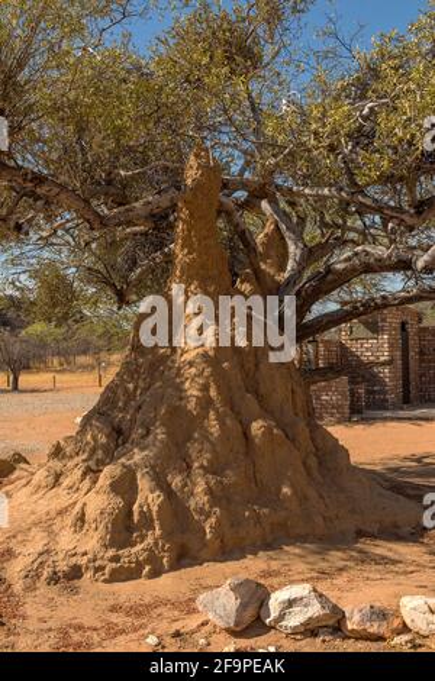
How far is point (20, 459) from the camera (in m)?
8.477
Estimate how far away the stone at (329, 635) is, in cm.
395.3
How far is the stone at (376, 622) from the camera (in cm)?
387.7
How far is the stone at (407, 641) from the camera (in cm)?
377.7
